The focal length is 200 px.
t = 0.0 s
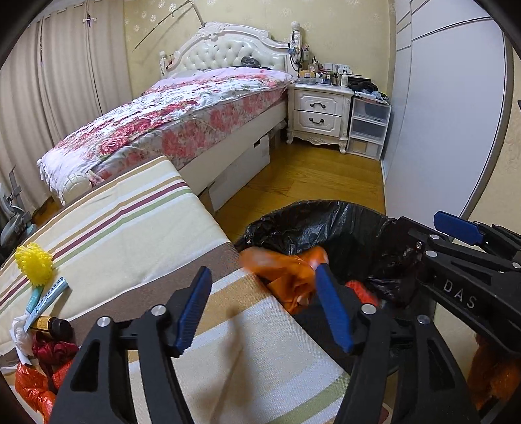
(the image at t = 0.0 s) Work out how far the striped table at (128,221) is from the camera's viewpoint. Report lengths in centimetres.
20.2 cm
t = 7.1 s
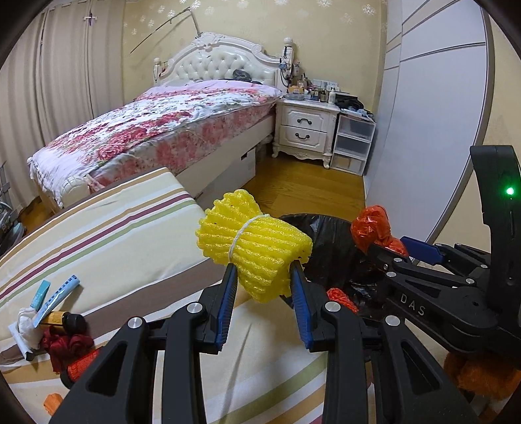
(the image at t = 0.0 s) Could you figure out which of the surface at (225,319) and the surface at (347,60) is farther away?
the surface at (347,60)
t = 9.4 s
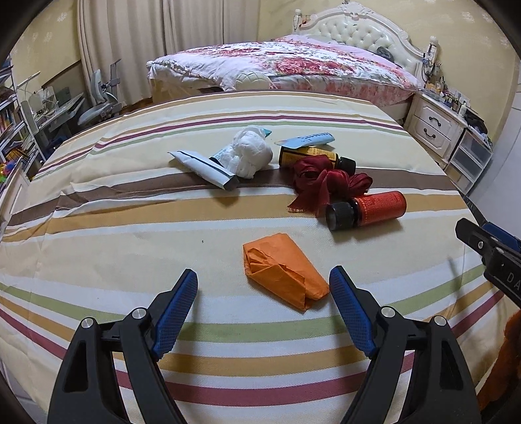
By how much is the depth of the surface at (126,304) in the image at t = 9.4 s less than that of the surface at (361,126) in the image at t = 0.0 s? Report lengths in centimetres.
132.4 cm
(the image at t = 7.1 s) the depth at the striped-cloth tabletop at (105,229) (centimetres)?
22.6 cm
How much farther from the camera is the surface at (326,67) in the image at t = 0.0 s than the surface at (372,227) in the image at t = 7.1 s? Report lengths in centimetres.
132.7 cm
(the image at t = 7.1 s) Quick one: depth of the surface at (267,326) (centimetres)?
14.5 cm
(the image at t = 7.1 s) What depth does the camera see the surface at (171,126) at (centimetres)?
68.7 cm
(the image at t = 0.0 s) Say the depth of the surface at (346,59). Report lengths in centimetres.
137.2 cm
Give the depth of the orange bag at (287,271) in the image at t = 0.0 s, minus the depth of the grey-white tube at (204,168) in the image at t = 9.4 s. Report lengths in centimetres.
-2.3 cm
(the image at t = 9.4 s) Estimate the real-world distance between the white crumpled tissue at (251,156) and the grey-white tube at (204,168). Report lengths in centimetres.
4.1 cm
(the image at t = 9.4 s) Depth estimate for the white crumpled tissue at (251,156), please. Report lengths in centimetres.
15.8 cm
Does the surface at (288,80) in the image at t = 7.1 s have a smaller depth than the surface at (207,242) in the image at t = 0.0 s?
no
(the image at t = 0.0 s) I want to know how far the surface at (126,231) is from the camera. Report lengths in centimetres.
19.2 cm
